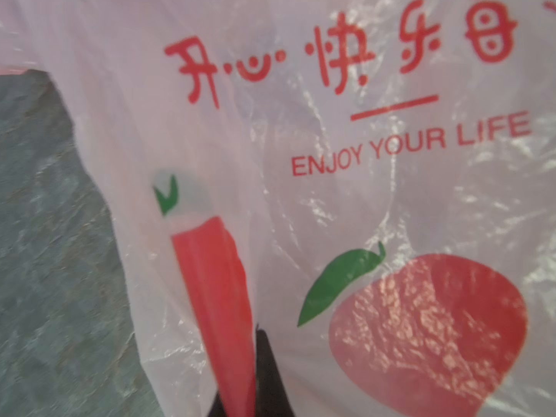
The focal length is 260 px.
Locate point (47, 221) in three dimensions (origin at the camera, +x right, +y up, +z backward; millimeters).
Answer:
(-190, -10, -191)

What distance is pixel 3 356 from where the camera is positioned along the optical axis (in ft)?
0.576

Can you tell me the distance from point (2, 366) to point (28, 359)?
19 millimetres

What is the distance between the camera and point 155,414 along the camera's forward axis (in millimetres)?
183

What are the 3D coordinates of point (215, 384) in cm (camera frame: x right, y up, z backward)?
(-1.7, -4.4, -6.8)

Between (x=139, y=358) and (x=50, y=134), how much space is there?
18.9 cm

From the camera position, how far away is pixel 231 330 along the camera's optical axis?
0.105 m

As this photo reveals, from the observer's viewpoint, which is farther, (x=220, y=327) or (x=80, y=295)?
(x=80, y=295)

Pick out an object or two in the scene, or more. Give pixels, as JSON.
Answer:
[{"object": "flat pink plastic bag", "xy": [396, 156]}]

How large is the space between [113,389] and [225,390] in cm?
16.9

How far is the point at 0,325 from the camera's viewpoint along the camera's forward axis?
0.583 ft

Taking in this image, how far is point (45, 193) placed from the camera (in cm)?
19.3

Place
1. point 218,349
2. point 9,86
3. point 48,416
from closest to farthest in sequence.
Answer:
point 218,349 < point 48,416 < point 9,86

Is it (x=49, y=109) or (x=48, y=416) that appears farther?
(x=49, y=109)

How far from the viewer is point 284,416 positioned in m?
0.064

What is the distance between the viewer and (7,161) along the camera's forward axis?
192 mm

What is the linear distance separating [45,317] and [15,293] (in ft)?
0.101

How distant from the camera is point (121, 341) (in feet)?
0.613
